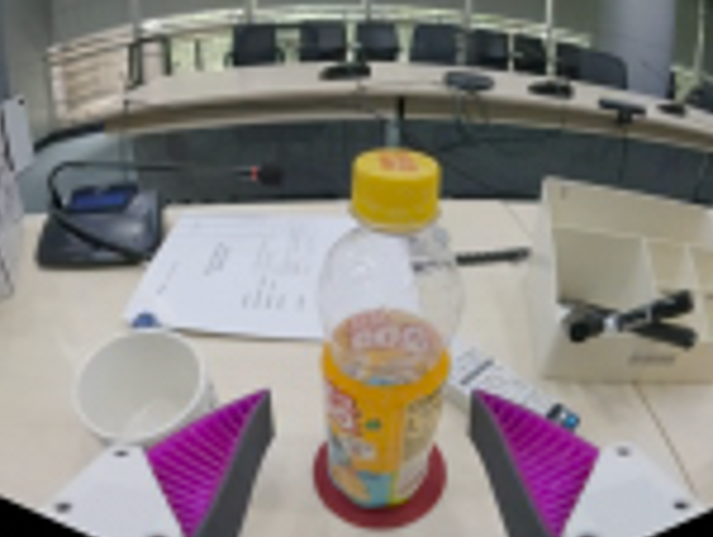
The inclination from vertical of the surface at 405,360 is 3°.
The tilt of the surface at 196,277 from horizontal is 4°.
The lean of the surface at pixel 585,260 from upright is 5°.
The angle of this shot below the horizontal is 34°.
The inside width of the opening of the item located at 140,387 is 8.7 cm.
